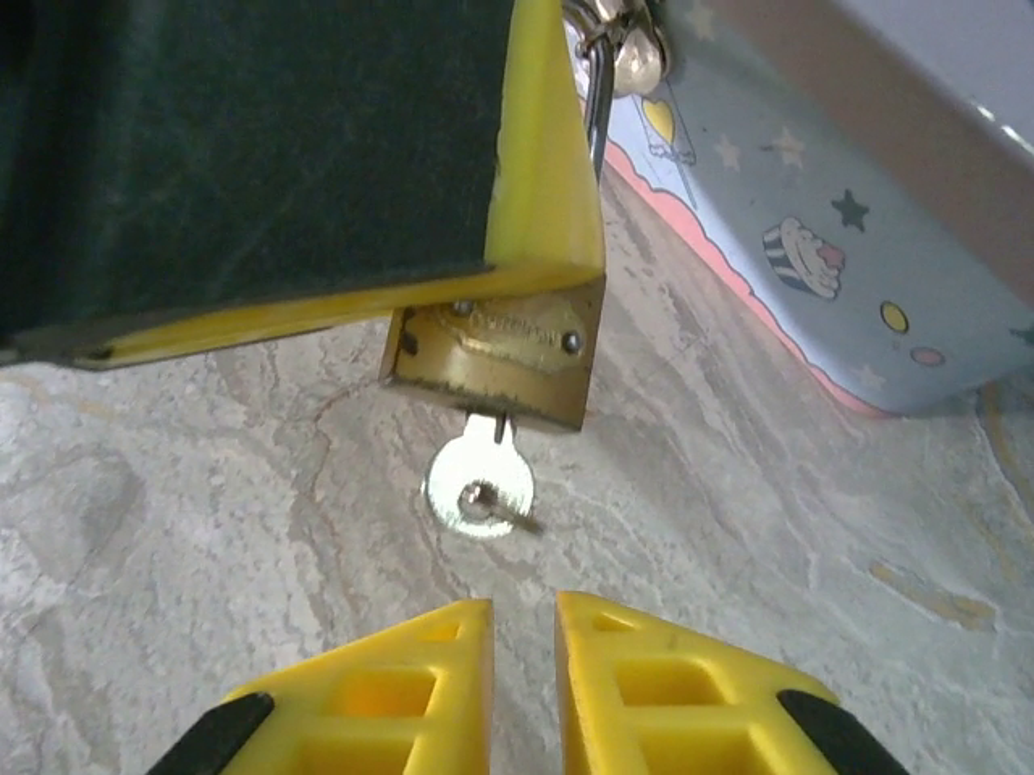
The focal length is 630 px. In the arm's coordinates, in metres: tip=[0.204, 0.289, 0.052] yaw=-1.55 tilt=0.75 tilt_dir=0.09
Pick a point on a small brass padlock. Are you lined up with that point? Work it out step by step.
Small brass padlock: pixel (493, 356)
Spot straight below the gripper: (538, 616)
Gap right in the image ≈ -0.001 m
Gap up in the image ≈ 0.034 m
Image right, in the arm's axes = (cos(yaw), sin(yaw)) = (cos(-1.55), sin(-1.55)) = (0.021, -1.000)
Image up, in the arm's axes = (-sin(yaw), cos(yaw)) = (1.000, 0.021)
Move = gap right × image right + gap up × image up = -0.001 × (0.021, -1.000) + 0.034 × (1.000, 0.021) = (0.034, 0.002) m
New position = tip + move = (0.204, 0.289) + (0.034, 0.002) = (0.238, 0.291) m
Distance to move = √(0.034² + 0.002²) = 0.034 m
Lined up (within 0.02 m)? 0.034 ≥ 0.02, so no
